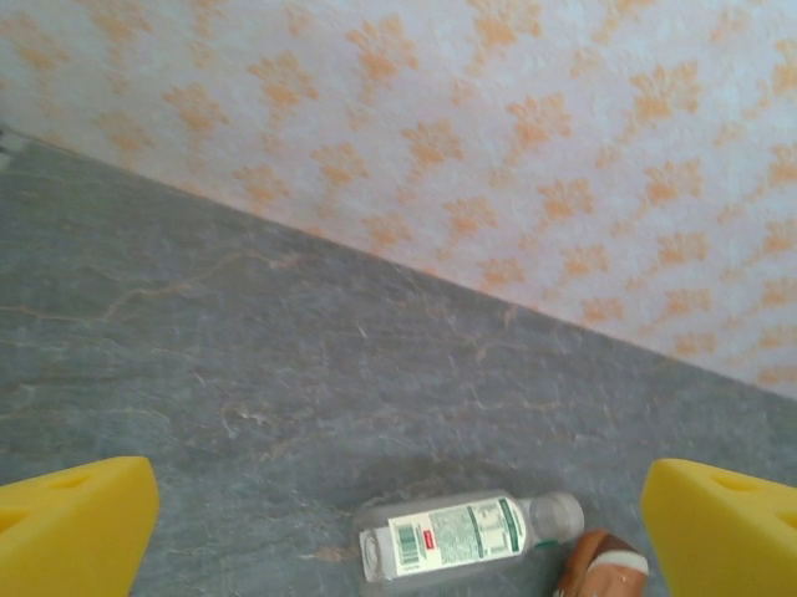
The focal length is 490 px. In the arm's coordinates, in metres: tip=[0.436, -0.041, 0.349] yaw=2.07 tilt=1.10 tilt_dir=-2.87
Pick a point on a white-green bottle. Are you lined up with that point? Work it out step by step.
White-green bottle: at (425, 544)
Where the gripper would land if it went straight down: (221, 592)
Gap right in the image ≈ 0.130 m
Gap up in the image ≈ 0.029 m
Image right, in the arm's axes = (cos(yaw), sin(yaw)) = (cos(2.07), sin(2.07)) = (-0.479, 0.878)
Image up, in the arm's axes = (-sin(yaw), cos(yaw)) = (-0.878, -0.479)
Move = gap right · image right + gap up · image up = 0.130 · (-0.479, 0.878) + 0.029 · (-0.878, -0.479) = (-0.088, 0.100) m
Target = tip + move = (0.436, -0.041) + (-0.088, 0.100) = (0.348, 0.059) m
Distance to move = √((-0.088)² + 0.100²) = 0.133 m
Lined up (within 0.02 m)? 0.133 ≥ 0.02, so no
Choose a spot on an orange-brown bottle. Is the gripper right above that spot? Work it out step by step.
Orange-brown bottle: at (604, 566)
Where the gripper would land if it went straight down: (221, 592)
Gap right in the image ≈ 0.295 m
Gap up in the image ≈ 0.021 m
Image right, in the arm's axes = (cos(yaw), sin(yaw)) = (cos(2.07), sin(2.07)) = (-0.479, 0.878)
Image up, in the arm's axes = (-sin(yaw), cos(yaw)) = (-0.878, -0.479)
Move = gap right · image right + gap up · image up = 0.295 · (-0.479, 0.878) + 0.021 · (-0.878, -0.479) = (-0.160, 0.249) m
Target = tip + move = (0.436, -0.041) + (-0.160, 0.249) = (0.276, 0.208) m
Distance to move = √((-0.160)² + 0.249²) = 0.296 m
Lined up (within 0.02 m)? 0.296 ≥ 0.02, so no
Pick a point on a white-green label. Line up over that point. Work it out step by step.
White-green label: at (477, 531)
Where the gripper would land if it went straight down: (221, 592)
Gap right in the image ≈ 0.174 m
Gap up in the image ≈ 0.041 m
Image right, in the arm's axes = (cos(yaw), sin(yaw)) = (cos(2.07), sin(2.07)) = (-0.479, 0.878)
Image up, in the arm's axes = (-sin(yaw), cos(yaw)) = (-0.878, -0.479)
Move = gap right · image right + gap up · image up = 0.174 · (-0.479, 0.878) + 0.041 · (-0.878, -0.479) = (-0.119, 0.133) m
Target = tip + move = (0.436, -0.041) + (-0.119, 0.133) = (0.317, 0.092) m
Distance to move = √((-0.119)² + 0.133²) = 0.178 m
Already lined up (within 0.02 m)? 0.178 ≥ 0.02, so no
